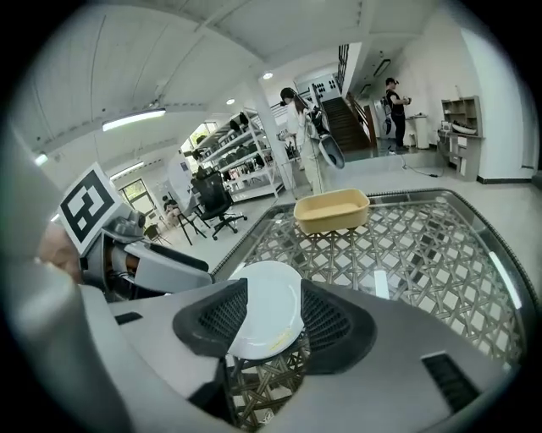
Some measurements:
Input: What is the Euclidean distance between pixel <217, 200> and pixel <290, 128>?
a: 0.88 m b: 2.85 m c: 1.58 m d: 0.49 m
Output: c
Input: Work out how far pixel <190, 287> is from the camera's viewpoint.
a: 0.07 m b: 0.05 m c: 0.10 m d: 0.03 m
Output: c
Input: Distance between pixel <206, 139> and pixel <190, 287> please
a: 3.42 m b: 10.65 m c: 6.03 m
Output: a
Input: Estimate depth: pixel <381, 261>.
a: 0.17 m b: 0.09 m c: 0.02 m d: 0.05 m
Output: a
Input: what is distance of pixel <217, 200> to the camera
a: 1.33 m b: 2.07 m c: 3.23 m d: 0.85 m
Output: b
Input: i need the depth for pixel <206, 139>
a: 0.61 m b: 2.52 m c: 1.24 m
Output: b
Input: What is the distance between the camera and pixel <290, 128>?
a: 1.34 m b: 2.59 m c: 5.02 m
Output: a
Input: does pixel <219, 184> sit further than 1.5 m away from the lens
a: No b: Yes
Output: b
